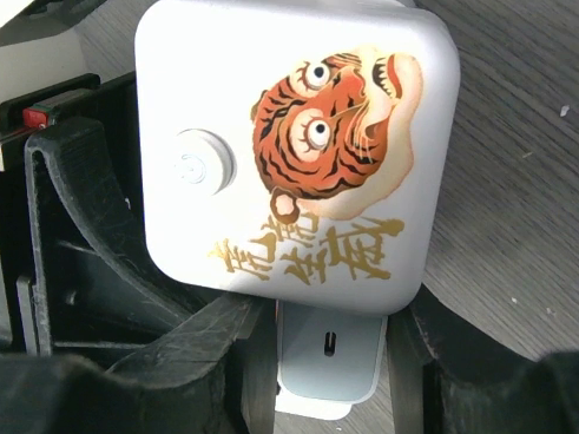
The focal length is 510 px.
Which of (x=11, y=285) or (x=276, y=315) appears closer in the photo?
(x=276, y=315)

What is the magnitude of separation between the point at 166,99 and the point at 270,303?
0.164 feet

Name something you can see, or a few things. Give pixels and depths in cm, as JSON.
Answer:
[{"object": "tiger-printed cube", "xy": [295, 144], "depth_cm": 8.7}]

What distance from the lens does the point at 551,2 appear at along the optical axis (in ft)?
0.451

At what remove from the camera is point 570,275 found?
15.5 centimetres

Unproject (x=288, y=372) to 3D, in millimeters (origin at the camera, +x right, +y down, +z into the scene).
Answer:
(0, 38, 127)

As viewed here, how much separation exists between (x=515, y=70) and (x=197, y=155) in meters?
0.109

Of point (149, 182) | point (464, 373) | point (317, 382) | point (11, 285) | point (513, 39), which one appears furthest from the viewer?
point (11, 285)

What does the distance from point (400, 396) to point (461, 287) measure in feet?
0.288

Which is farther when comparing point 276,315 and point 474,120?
point 474,120

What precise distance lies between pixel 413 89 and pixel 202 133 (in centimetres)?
3.6

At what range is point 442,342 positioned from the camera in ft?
0.270

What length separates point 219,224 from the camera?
97 mm

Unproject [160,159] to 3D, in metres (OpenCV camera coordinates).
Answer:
(-0.023, -0.010, 0.095)

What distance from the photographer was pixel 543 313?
0.541ft

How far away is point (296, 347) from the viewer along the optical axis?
124 millimetres

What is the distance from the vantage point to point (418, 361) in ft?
0.251

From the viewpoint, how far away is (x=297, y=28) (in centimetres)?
8.0
